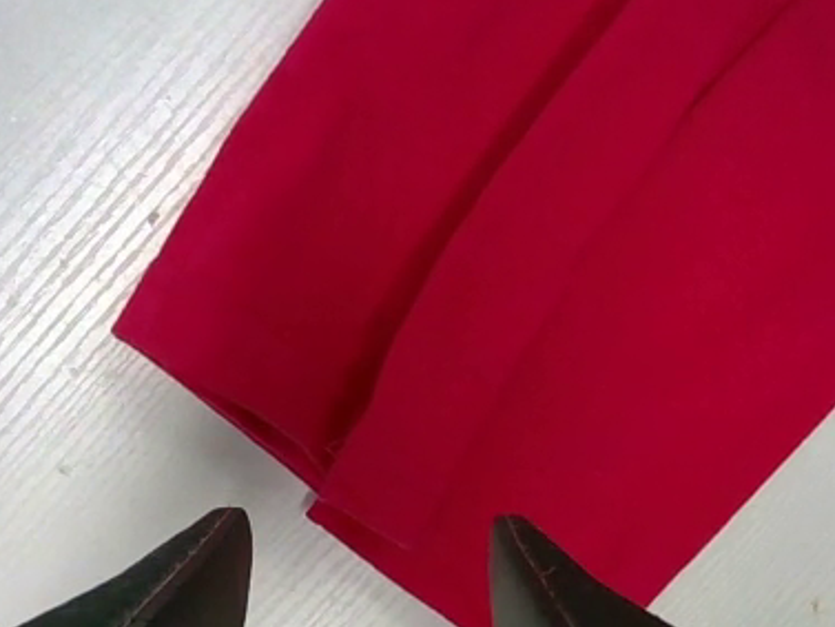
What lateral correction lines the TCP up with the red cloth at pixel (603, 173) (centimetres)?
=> right by 6.2
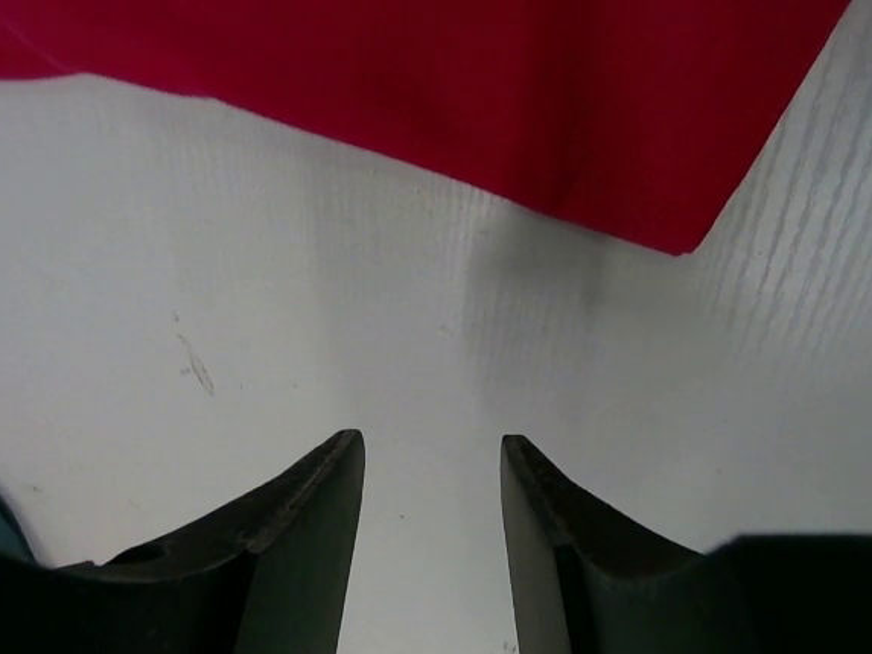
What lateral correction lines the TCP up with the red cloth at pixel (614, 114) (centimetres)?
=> right by 4.6
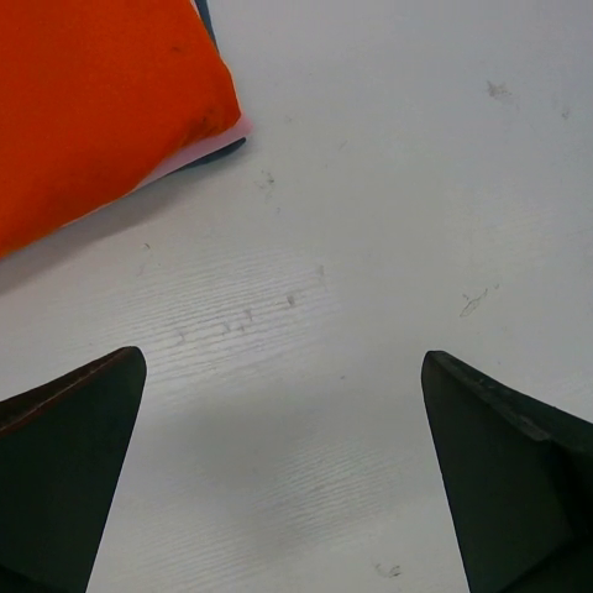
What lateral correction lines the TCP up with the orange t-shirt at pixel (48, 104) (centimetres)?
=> left by 12.9
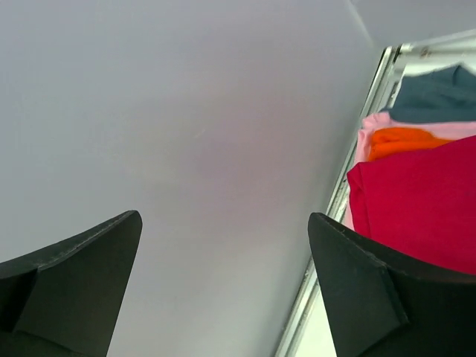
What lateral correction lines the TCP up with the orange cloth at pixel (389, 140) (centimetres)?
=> right by 18.1
